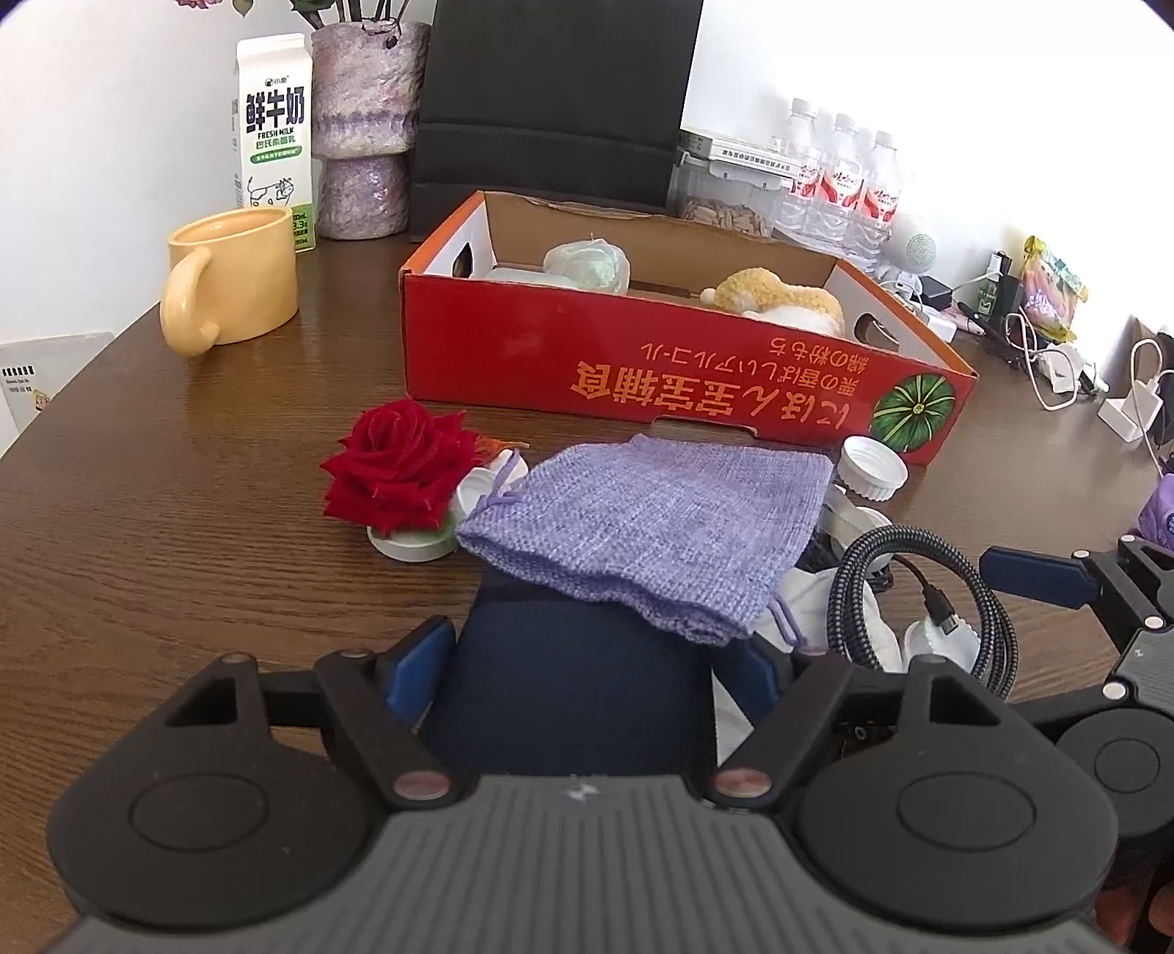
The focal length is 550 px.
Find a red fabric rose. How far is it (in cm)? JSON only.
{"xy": [397, 475], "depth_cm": 18.0}
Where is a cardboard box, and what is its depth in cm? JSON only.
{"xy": [646, 356], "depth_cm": 26.1}
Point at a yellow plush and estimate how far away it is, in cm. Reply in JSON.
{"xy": [756, 293], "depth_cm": 36.9}
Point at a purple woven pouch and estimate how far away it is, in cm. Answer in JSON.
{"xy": [690, 534], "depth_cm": 14.8}
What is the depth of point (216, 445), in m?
0.232
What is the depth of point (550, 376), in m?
0.269
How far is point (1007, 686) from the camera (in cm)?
14.8
